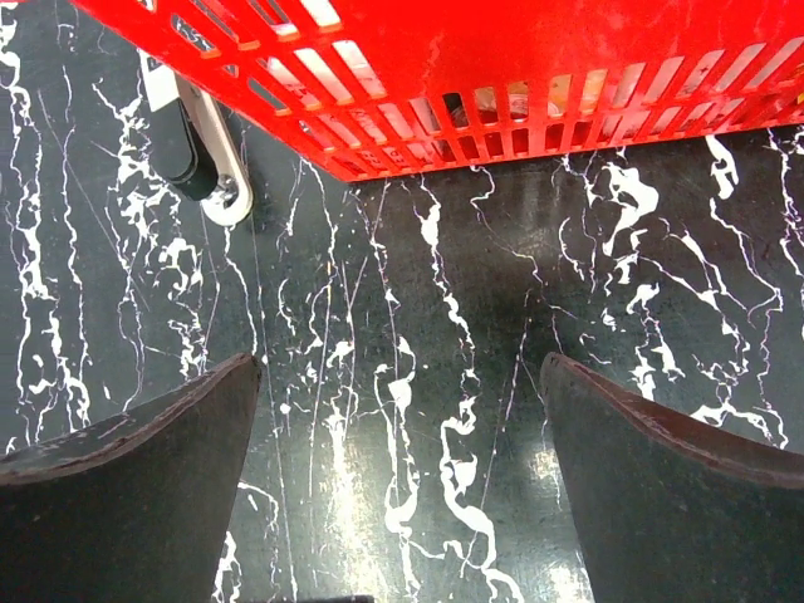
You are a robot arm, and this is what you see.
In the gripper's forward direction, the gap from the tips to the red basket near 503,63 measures 11.7 cm.
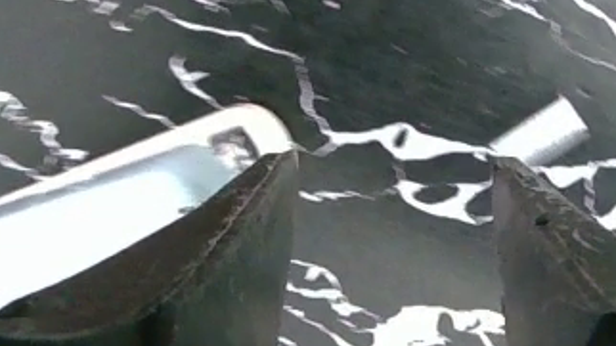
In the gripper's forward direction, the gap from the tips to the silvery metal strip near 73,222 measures 0.9 cm.
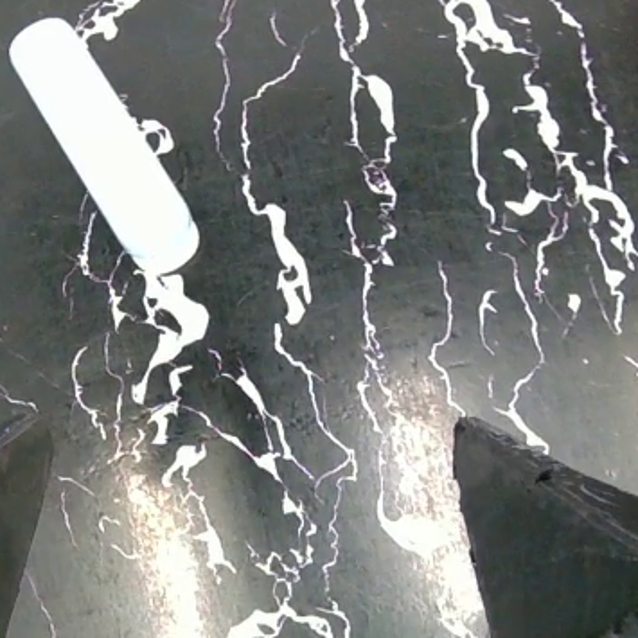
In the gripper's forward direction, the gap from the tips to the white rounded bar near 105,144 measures 14.1 cm.
